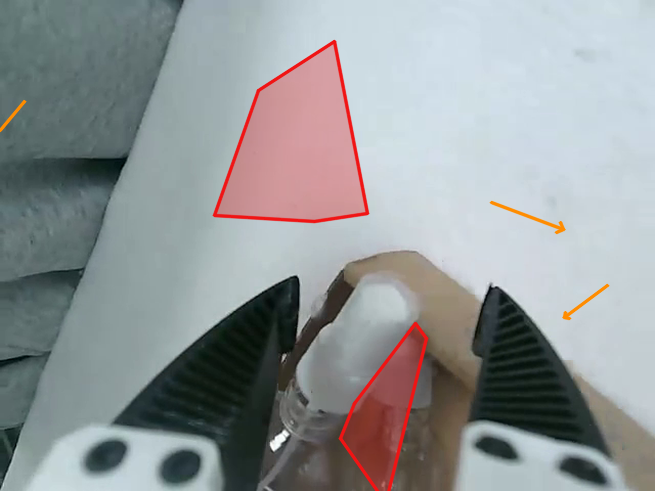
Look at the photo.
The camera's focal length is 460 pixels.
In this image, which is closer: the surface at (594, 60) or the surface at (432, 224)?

the surface at (594, 60)

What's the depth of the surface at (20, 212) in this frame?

27.2 cm

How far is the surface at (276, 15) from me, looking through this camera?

22.1 cm

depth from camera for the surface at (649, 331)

14.5 cm

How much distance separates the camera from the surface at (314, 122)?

21.3 cm

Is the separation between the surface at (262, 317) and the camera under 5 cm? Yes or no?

no

